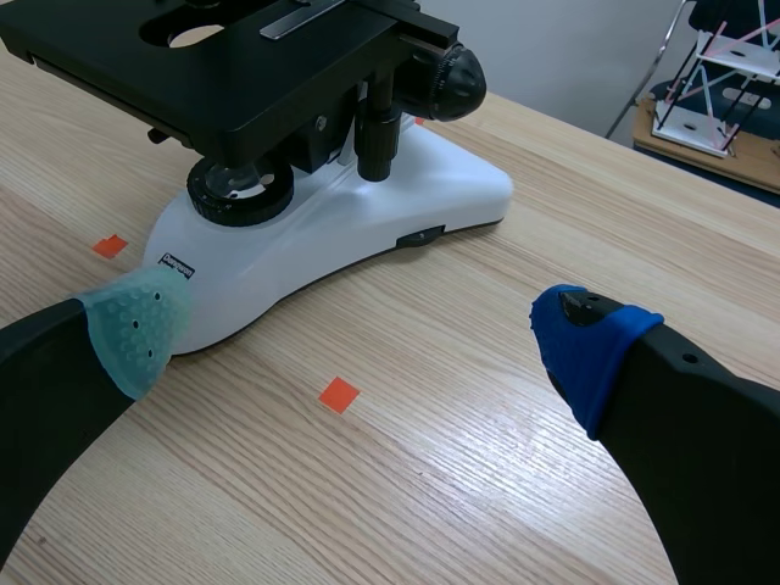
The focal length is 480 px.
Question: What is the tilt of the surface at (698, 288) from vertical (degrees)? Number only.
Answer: 90

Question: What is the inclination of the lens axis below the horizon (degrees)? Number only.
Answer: 54

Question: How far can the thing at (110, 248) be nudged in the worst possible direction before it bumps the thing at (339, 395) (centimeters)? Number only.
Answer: 19.6

